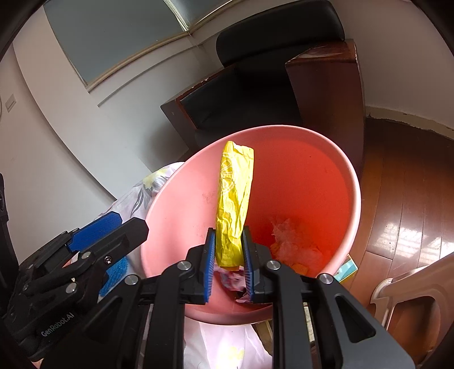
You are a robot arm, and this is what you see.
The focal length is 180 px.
Input: camera-relative depth of the round pink plastic bin at (305, 180) versus the yellow plastic wrapper: farther or closer?
1) closer
2) farther
Output: 2
Input: Which horizontal direction must the round pink plastic bin at (305, 180) itself travel to be centred in the picture?
1) right
2) left
Output: 2
Input: Does the yellow plastic wrapper exceed the width that fits between gripper fingers opened to 9mm?
1) No
2) Yes
Output: 2
